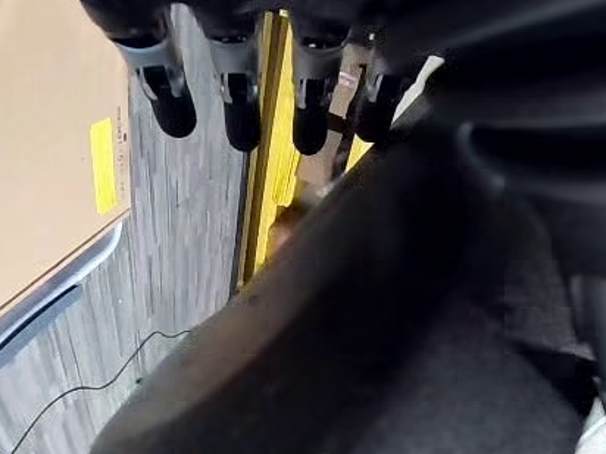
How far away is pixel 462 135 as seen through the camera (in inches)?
4.73

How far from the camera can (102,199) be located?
0.47 m

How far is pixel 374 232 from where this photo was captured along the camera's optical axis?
0.12 meters

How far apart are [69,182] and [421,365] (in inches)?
15.57

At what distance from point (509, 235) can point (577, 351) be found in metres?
0.03

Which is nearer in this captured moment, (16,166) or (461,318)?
(461,318)

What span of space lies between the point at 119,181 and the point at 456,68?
47.1cm

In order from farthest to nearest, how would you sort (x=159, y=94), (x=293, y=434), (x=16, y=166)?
(x=16, y=166), (x=159, y=94), (x=293, y=434)

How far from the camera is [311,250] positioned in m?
0.13

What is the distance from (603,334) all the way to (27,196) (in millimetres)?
391

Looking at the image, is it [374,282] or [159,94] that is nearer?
[374,282]

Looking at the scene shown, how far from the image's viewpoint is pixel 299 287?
0.401 ft

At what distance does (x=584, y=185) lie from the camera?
82 millimetres

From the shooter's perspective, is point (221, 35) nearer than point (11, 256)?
Yes

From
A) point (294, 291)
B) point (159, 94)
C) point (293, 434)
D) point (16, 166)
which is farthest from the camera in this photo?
point (16, 166)

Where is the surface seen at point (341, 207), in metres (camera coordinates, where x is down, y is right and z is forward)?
(-0.005, 0.011, 0.131)

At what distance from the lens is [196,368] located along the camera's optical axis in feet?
0.40

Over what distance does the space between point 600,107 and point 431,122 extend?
5.4 cm

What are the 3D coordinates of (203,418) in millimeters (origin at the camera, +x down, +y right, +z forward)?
(47, -24, 107)

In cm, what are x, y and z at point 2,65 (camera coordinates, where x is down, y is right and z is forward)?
(-10.7, -20.0, 30.1)

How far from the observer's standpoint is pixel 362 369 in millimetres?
104

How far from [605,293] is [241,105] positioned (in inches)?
4.99

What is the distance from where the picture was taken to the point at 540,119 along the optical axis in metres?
0.08
